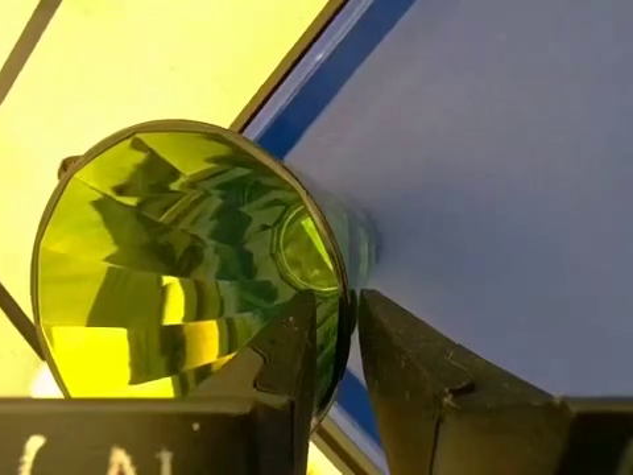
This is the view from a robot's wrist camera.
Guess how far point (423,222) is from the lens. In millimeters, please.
About 241 mm from the camera.
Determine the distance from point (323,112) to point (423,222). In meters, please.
roughly 0.085 m
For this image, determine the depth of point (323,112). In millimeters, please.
250 mm or so.
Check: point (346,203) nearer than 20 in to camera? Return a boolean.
true
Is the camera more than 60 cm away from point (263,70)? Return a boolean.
false
